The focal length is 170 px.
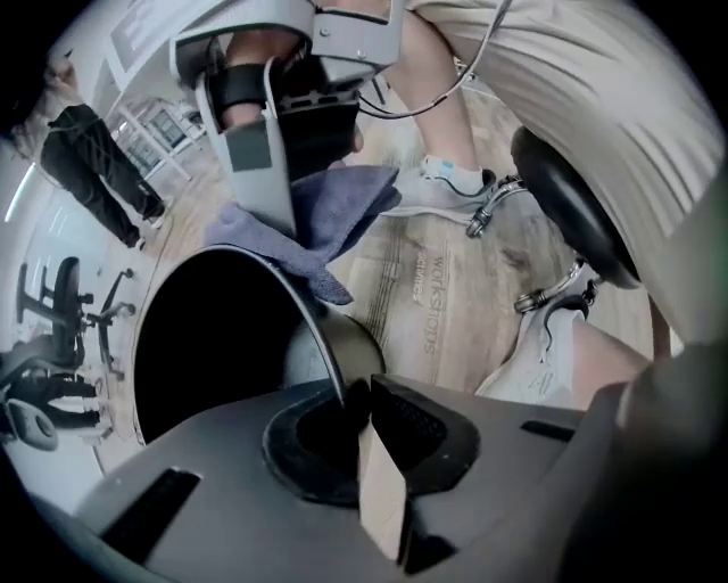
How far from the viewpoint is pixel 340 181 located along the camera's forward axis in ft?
0.353

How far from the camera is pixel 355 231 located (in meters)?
0.127

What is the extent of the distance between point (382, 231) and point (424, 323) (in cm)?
21.5

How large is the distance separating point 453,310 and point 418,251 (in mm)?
138

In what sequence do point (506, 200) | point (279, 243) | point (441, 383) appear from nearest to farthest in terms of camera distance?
point (279, 243), point (441, 383), point (506, 200)

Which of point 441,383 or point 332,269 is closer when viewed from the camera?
point 441,383

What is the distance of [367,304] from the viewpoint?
32.4 cm

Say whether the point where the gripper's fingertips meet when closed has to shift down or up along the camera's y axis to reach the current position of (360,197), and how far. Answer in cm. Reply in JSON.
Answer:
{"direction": "up", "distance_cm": 11.8}

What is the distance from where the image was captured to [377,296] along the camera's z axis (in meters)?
0.326

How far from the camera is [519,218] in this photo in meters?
0.331

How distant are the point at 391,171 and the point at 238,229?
111 millimetres

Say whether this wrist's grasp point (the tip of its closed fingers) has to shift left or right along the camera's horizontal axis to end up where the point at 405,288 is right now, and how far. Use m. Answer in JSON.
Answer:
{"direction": "right", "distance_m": 0.067}

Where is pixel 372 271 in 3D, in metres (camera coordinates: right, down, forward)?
(0.013, -0.038, 0.343)

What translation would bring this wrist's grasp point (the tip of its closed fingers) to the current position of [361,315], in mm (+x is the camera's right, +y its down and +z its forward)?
(-17, -6, 209)

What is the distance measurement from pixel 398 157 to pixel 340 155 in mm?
459

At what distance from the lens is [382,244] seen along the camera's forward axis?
35.9 cm

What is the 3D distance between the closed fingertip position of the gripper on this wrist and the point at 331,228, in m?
0.102

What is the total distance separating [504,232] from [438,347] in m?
0.309

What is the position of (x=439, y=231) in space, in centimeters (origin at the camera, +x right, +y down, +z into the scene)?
(16.1, -12.9, 34.9)

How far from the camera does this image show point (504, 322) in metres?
0.272

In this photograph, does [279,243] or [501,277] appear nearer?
[279,243]

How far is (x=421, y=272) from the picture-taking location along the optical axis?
0.327 m

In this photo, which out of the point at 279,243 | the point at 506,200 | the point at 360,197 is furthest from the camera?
the point at 506,200

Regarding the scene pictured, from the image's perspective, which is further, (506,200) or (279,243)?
(506,200)

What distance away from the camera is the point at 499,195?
24.7 centimetres

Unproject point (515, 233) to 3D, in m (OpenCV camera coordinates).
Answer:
(0.355, -0.134, 0.320)

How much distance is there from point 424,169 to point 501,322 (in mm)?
325
